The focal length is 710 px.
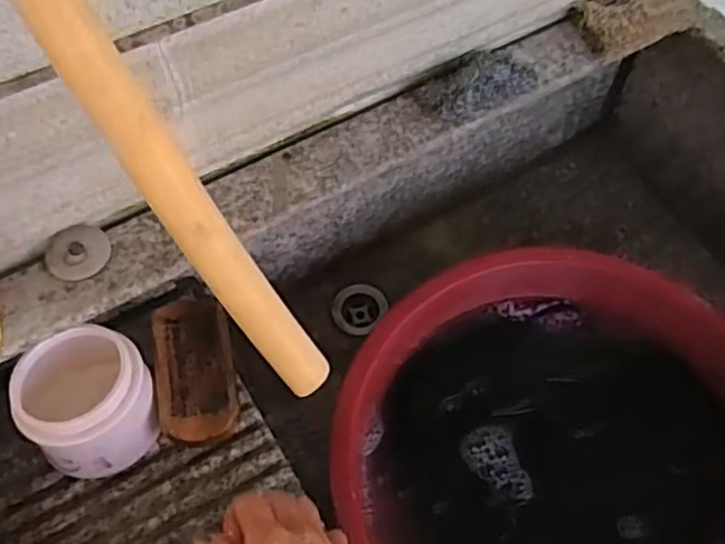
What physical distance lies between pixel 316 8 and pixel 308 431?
0.40m

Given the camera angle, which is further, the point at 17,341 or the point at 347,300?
the point at 347,300

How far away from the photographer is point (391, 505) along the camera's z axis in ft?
1.93

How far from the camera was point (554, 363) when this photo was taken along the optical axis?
2.110 ft

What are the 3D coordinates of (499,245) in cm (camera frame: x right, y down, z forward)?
(15.3, -2.9, 79.7)

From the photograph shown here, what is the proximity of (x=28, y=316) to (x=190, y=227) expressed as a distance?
0.974 feet

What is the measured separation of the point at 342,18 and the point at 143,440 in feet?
1.14

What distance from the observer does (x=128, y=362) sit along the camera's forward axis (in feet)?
1.72

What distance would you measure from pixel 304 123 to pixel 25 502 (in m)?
0.37

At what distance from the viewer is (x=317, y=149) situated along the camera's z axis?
598 mm

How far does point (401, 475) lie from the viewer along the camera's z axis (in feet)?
1.96

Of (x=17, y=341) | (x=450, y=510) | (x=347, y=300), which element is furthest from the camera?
(x=347, y=300)

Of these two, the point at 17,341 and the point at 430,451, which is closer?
the point at 17,341

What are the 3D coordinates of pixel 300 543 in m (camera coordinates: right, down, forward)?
(-0.038, 0.165, 0.433)

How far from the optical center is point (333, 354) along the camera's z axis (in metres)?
0.74

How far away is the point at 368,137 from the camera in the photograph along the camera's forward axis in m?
0.60

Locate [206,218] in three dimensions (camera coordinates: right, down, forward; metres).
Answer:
(-0.063, -0.021, 0.291)

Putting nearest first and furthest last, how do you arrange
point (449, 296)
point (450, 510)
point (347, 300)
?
point (450, 510), point (449, 296), point (347, 300)

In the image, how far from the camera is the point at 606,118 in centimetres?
83.1

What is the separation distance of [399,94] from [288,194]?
0.14 meters

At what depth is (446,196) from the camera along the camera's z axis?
0.79m

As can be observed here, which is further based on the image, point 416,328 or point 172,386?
point 416,328

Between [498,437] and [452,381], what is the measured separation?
0.202 ft
